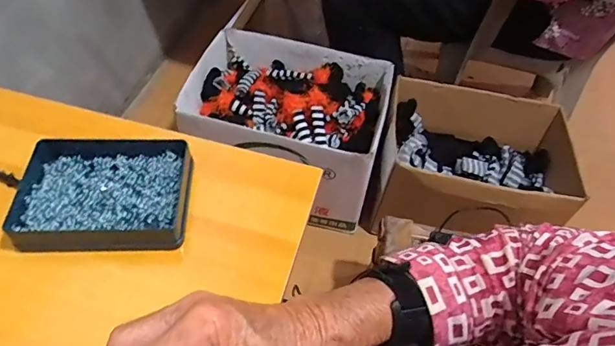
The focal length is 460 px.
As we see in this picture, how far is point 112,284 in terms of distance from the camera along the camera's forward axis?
1.286 ft

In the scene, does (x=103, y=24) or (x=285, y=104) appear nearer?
(x=285, y=104)

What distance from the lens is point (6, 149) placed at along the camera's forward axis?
465mm

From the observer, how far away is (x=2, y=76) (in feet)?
2.42

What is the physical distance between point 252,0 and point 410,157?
1.779 feet

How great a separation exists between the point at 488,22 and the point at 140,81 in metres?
0.88

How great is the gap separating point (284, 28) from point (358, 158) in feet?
1.73

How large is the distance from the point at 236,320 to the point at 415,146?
2.517 ft

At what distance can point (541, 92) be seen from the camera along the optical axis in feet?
4.39

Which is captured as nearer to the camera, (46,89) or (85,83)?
(46,89)

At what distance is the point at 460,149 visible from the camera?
3.357ft

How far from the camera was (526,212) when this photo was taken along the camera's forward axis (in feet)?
2.74

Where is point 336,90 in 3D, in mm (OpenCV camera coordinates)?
(62, -178, 983)

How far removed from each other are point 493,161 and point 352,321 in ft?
2.63

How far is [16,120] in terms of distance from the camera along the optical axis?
493mm

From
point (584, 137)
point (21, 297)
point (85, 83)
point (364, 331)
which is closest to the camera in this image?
point (364, 331)

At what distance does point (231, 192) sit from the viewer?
0.46 metres

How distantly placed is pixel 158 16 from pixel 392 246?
4.204 ft

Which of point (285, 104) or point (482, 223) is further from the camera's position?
point (285, 104)

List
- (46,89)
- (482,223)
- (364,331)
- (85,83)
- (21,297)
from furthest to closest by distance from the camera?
(85,83)
(46,89)
(482,223)
(21,297)
(364,331)

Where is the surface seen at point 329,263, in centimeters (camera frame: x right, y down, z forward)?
(4.5, 18.9, 95.8)

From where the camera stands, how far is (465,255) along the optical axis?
1.168ft

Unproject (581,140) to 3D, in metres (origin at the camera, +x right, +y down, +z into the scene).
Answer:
(0.789, -0.092, 1.314)
